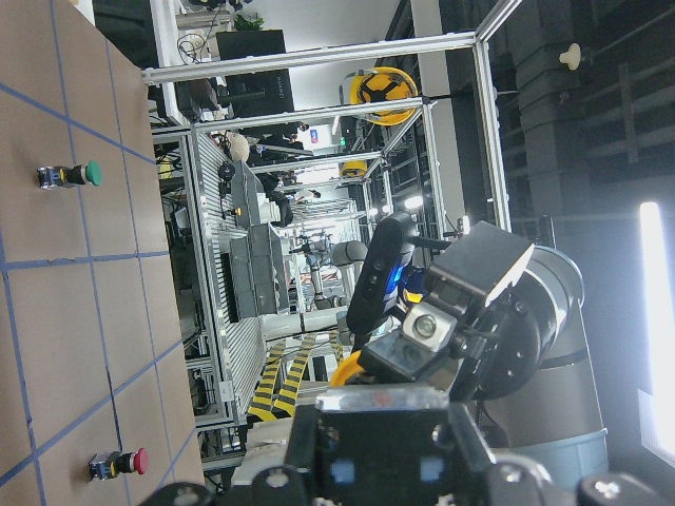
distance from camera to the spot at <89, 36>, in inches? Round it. 38 in
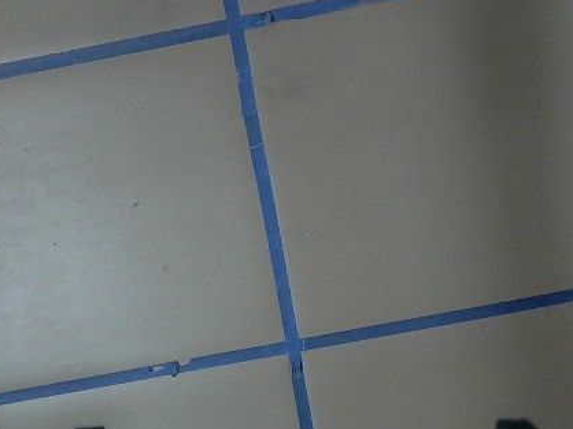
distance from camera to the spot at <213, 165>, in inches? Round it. 18 in
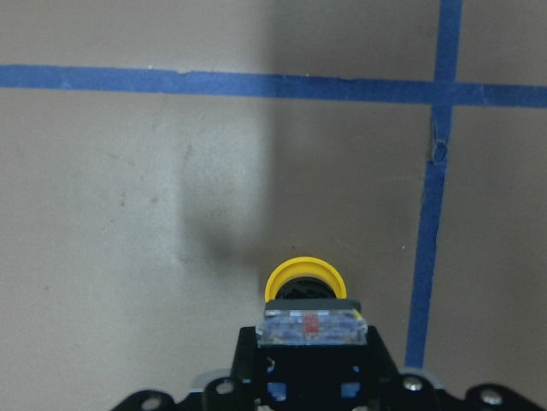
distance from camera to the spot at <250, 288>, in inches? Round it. 8 in
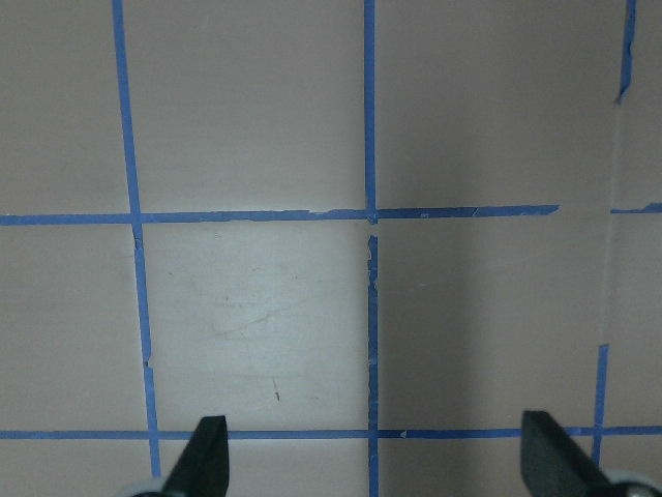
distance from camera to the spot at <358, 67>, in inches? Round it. 18 in
